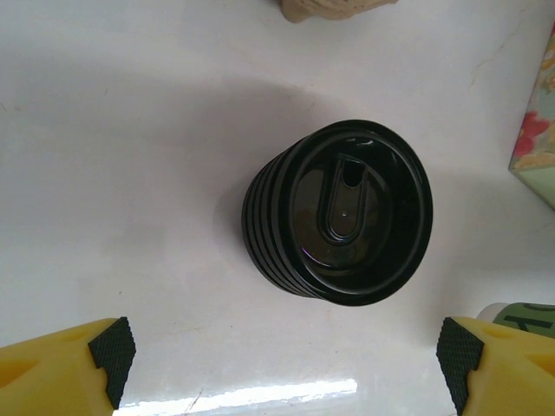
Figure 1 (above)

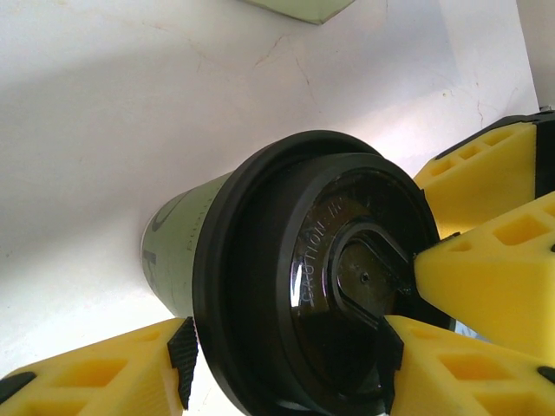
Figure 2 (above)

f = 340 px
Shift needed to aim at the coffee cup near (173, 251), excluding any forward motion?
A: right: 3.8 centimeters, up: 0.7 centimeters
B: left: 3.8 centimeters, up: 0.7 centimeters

B

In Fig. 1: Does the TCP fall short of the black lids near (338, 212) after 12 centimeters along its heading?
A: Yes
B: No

B

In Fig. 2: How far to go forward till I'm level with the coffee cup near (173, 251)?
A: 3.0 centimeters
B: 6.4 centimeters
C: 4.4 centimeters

A

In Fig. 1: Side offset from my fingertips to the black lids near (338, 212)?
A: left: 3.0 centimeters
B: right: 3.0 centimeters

B

